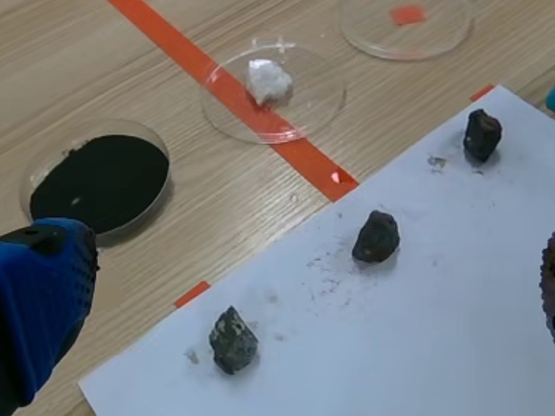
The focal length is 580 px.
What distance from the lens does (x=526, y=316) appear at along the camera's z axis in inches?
10.82

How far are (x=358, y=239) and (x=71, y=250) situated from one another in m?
0.211

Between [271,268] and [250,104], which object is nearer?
[271,268]

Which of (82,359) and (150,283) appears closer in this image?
(82,359)

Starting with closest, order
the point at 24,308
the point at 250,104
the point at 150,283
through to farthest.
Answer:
the point at 24,308, the point at 150,283, the point at 250,104

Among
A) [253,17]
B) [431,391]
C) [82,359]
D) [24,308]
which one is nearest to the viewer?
[24,308]

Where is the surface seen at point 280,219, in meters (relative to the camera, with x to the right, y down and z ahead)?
(0.001, 0.007, 0.321)

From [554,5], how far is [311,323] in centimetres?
29.4

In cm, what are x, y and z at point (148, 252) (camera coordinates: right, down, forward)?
(-7.0, 2.4, 31.4)

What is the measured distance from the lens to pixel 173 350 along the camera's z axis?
0.909 ft

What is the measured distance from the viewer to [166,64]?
40.9 cm

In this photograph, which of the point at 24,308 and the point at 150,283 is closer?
the point at 24,308

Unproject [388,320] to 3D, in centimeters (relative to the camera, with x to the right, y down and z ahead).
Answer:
(5.3, 5.4, 27.9)

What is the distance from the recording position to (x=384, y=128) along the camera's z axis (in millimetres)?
356

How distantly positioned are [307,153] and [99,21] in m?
0.210

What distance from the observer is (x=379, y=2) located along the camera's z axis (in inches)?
16.96

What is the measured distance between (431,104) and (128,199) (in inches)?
7.57

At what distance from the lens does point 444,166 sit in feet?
1.096

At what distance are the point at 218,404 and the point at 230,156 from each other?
0.152 m

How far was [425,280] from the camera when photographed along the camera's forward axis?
29.0 centimetres

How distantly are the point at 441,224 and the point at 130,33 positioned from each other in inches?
10.54

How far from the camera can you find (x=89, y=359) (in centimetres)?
27.8

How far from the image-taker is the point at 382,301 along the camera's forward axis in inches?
11.22
